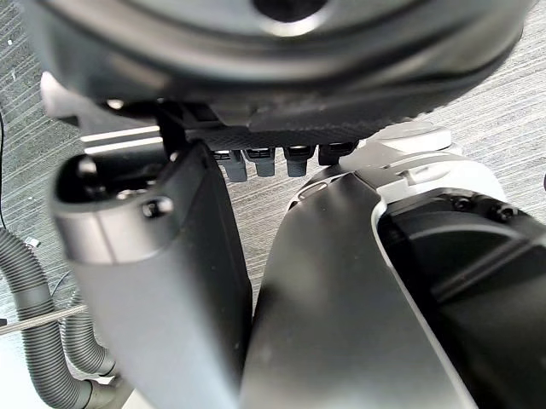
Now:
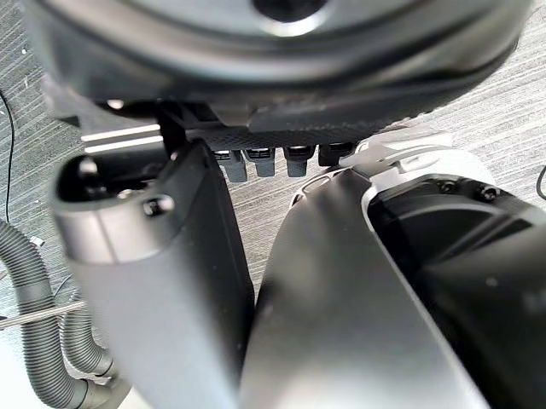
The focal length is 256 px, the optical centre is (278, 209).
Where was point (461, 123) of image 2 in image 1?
[464, 114]
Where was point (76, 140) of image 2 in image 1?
[68, 134]
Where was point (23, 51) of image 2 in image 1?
[9, 42]
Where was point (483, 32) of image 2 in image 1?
on the gripper
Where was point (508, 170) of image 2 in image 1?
[509, 163]
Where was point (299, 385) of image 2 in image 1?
out of view
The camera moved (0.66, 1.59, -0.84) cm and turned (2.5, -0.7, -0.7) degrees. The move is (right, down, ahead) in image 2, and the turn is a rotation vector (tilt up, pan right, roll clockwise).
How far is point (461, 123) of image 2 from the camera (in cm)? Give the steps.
In image 1: (464, 114)
Lens distortion: small
With the camera's turn undone = (464, 114) rotated by (-2.5, 0.7, 0.7) degrees = (467, 128)
Disparity in x = 467 − 461 = 6 px, too small to triangulate
Estimated depth ≈ 59.6 cm
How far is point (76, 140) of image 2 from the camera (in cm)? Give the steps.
In image 1: (68, 134)
Lens distortion: small
With the camera's turn undone = (68, 134) rotated by (-2.5, 0.7, 0.7) degrees = (76, 144)
Disparity in y = 144 − 140 = 4 px, too small to triangulate
Estimated depth ≈ 75.3 cm
